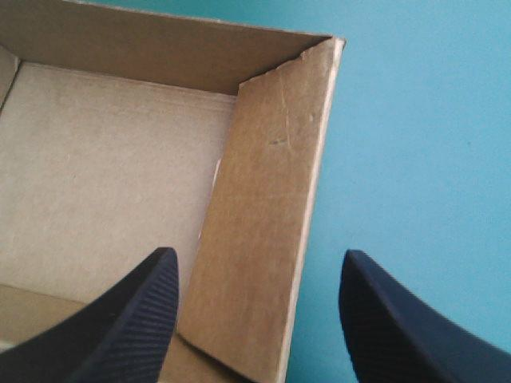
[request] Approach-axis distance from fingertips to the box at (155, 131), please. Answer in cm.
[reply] 21.3
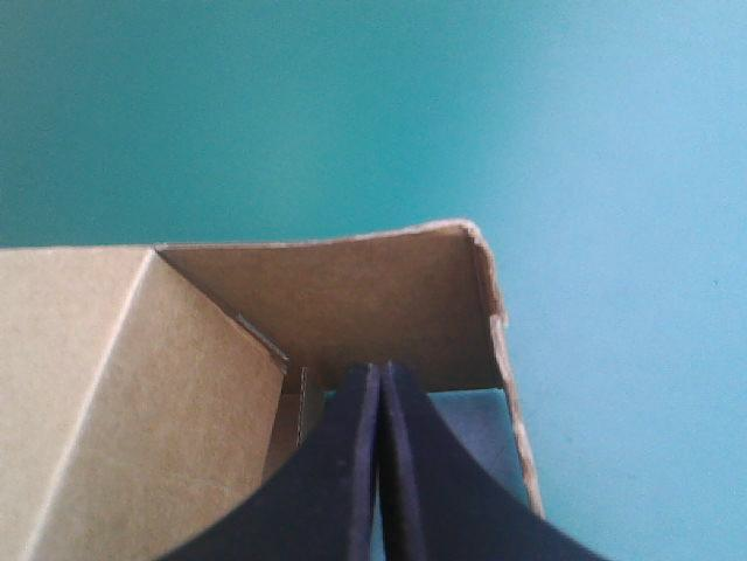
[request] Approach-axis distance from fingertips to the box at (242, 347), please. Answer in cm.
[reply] 11.0
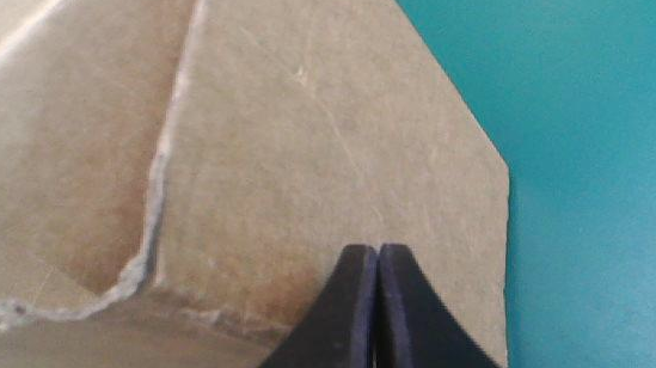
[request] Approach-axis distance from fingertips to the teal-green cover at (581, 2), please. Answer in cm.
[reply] 17.4
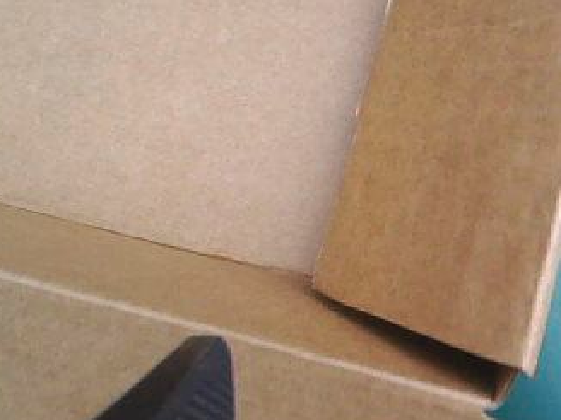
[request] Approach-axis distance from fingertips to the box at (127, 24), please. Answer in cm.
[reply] 21.6
